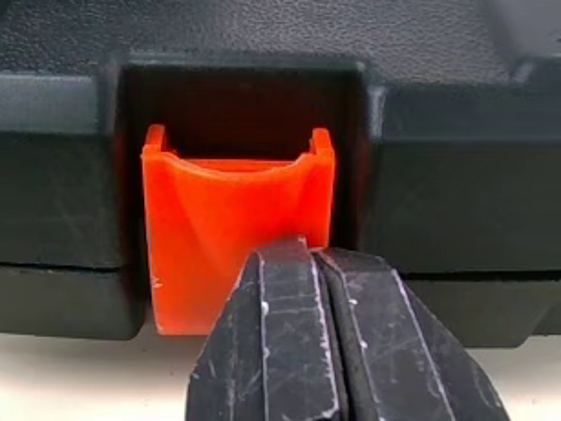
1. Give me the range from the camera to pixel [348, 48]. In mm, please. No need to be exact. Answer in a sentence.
By my estimate, pixel [348, 48] is 105 millimetres from the camera.
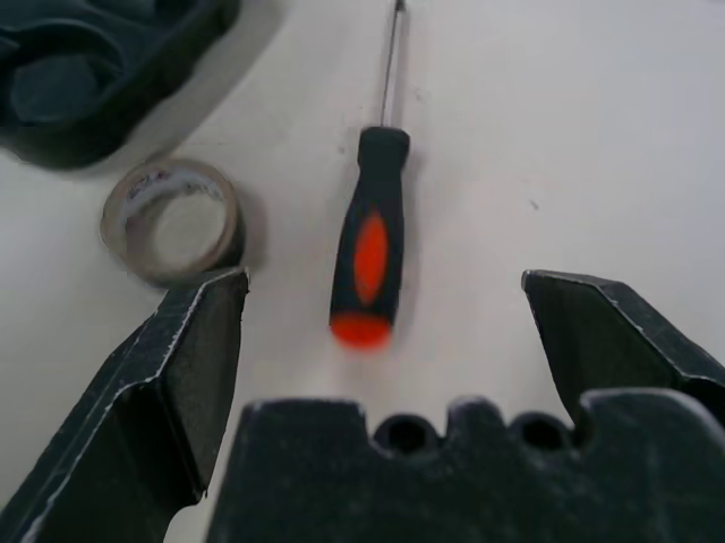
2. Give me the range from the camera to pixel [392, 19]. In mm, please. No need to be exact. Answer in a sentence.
By my estimate, pixel [392, 19] is 235 millimetres from the camera.
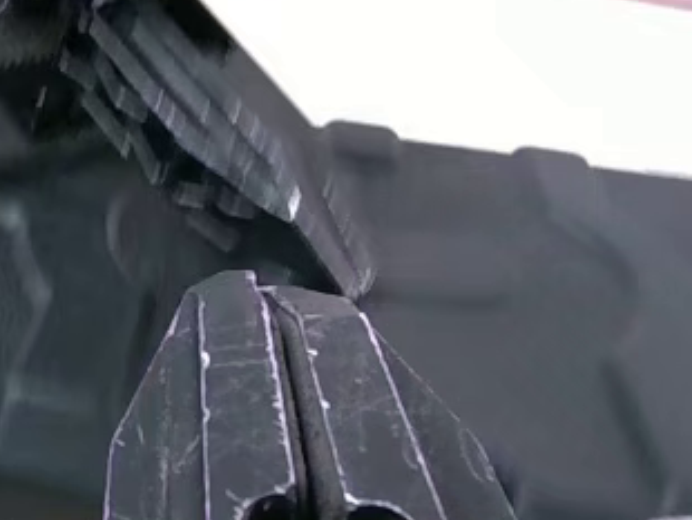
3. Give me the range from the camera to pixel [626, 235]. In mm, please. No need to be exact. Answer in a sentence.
By my estimate, pixel [626, 235] is 211 millimetres from the camera.
